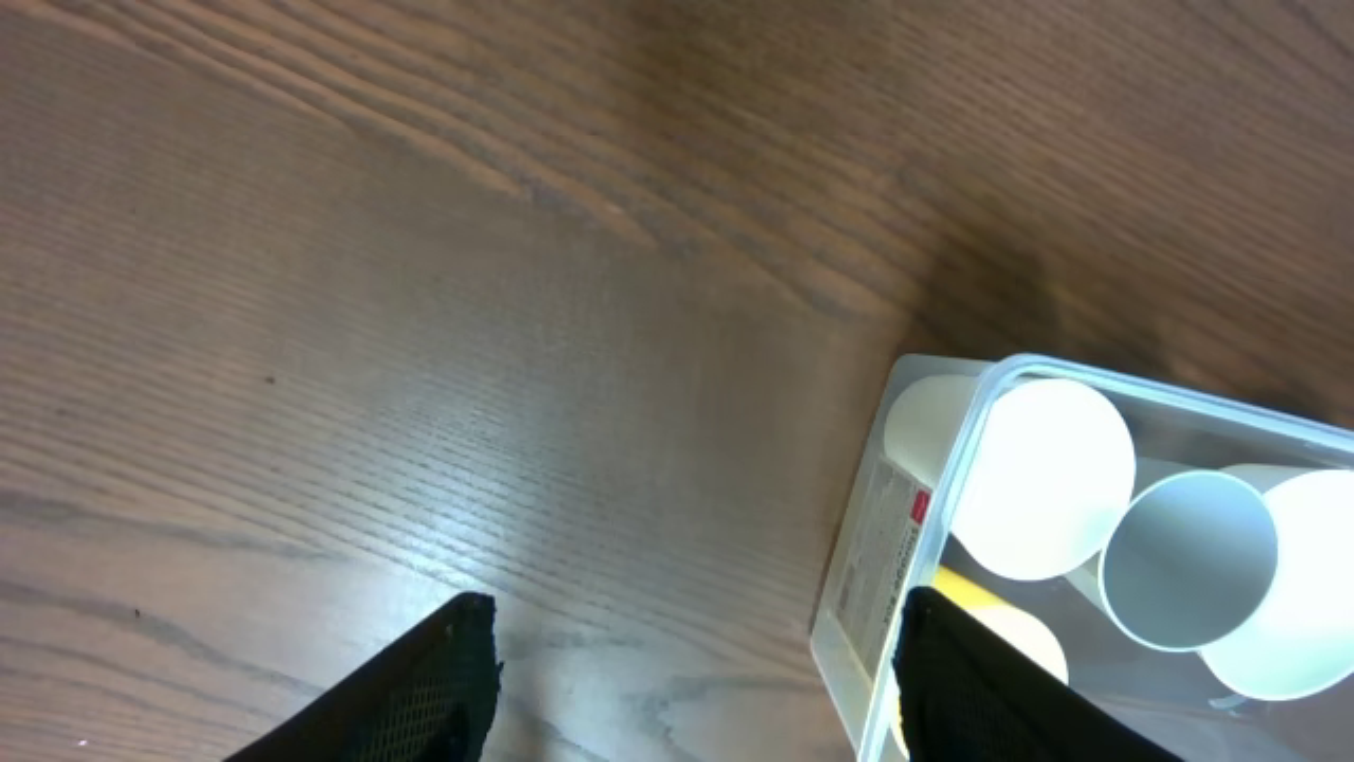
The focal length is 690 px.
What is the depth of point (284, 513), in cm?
30.6
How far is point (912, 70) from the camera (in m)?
0.315
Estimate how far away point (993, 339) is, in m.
0.342
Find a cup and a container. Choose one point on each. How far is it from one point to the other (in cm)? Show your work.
Cup: pixel (1281, 659), depth ≈ 33.6 cm
Container: pixel (876, 540), depth ≈ 30.6 cm
Gap across the image ≈ 21.9 cm
Depth gap = 33.6 - 30.6 = 3.0 cm
Distance = sqrt(gap across the image^2 + depth gap^2) = sqrt(21.9^2 + 3.0^2) = 22.1 cm
